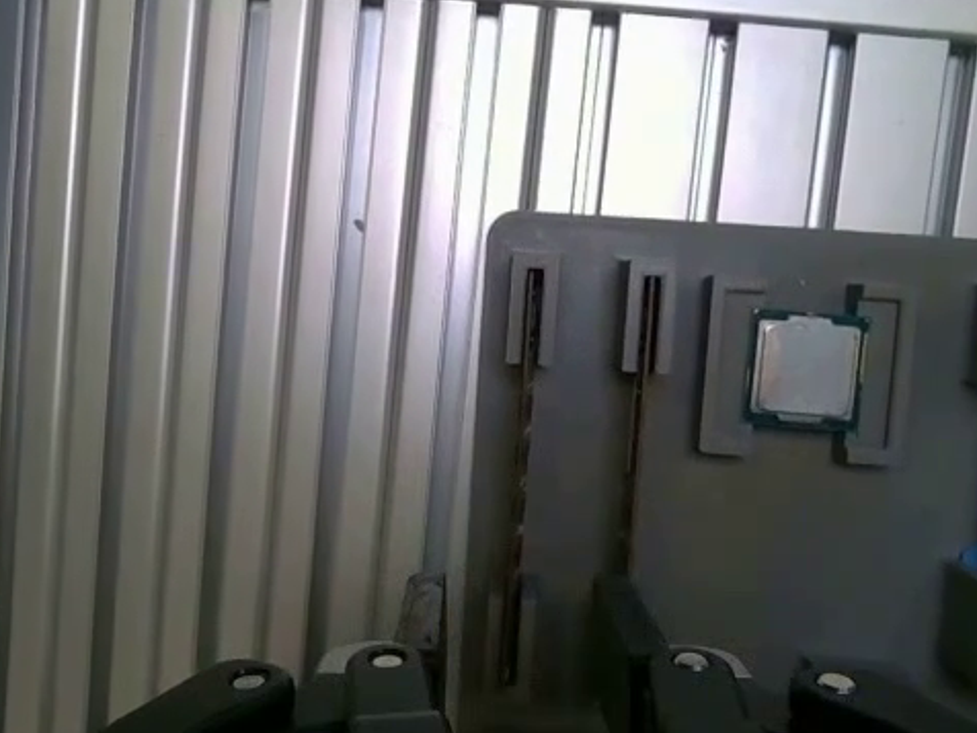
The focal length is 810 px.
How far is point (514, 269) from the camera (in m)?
0.263
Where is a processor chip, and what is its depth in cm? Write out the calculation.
Location: (805, 366)
Endpoints: (801, 427), (810, 315)
Size in the image = sqrt((810 - 801)^2 + (427 - 315)^2) = 112 px
Real size ≈ 3.6 cm
Distance from the camera = focal length * real size / size in the image = 810 * 3.6 / 112 = 26.0 cm
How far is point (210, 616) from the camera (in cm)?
29.3
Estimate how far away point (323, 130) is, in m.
0.280
